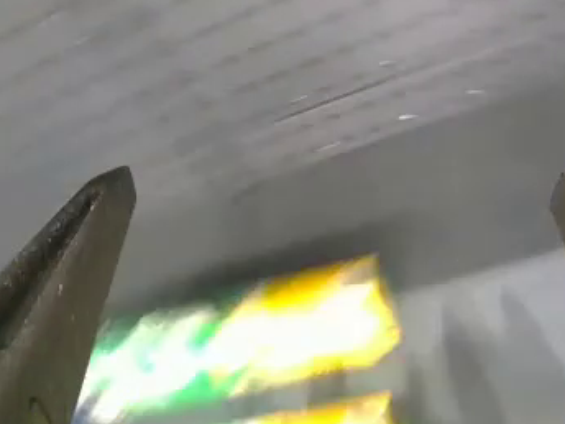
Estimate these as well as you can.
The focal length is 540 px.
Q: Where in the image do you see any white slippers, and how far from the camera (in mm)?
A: I don't see the white slippers anywhere in the frame.
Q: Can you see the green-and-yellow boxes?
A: Yes
